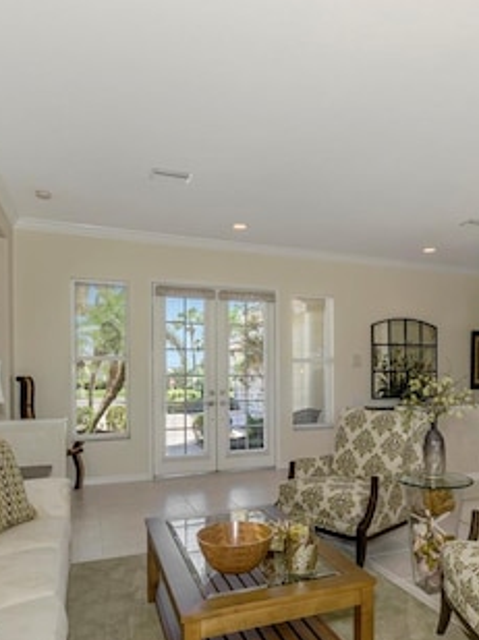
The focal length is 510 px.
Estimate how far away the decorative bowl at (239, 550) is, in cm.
203.5
